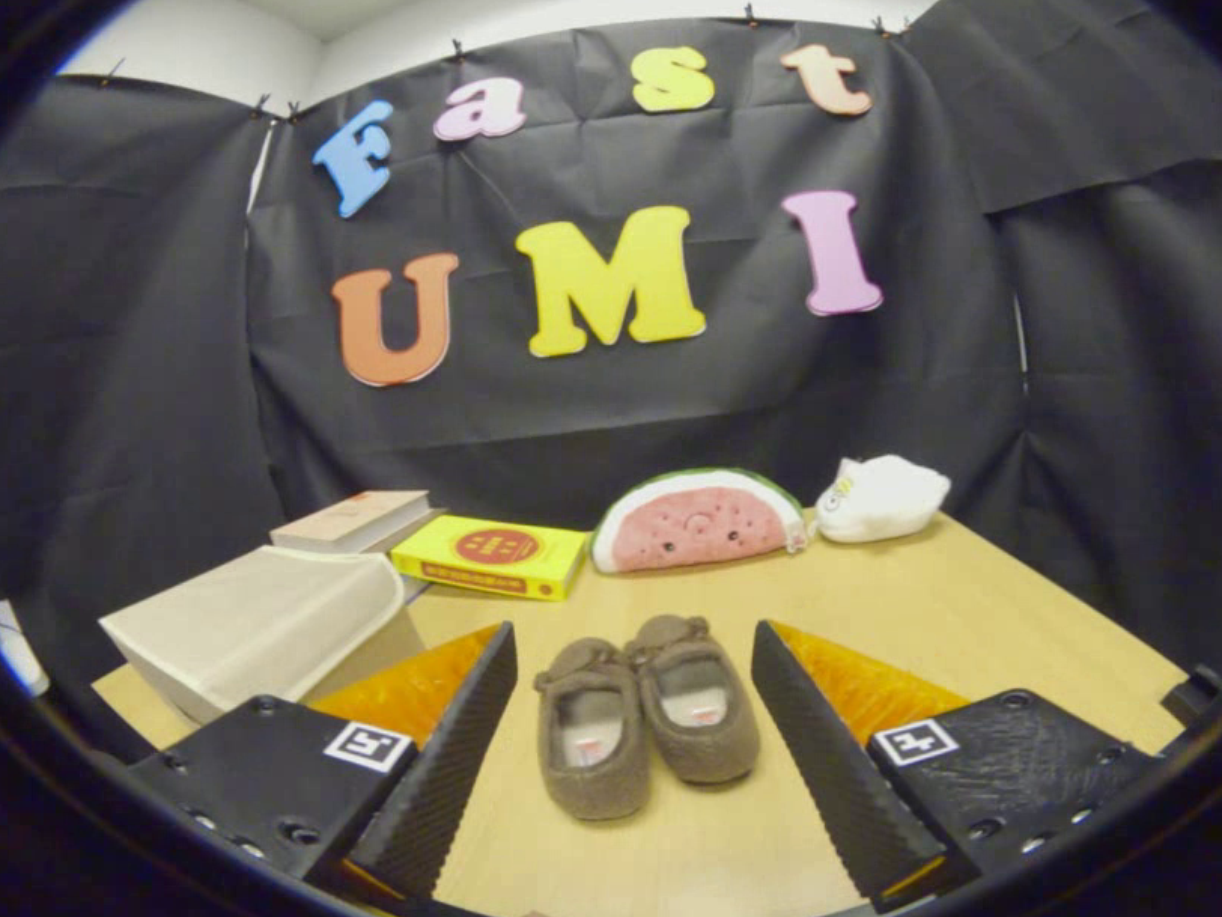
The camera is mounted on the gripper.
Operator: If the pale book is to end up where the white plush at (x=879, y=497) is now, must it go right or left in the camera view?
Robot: right
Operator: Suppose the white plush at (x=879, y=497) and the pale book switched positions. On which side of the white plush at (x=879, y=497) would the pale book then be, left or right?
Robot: right
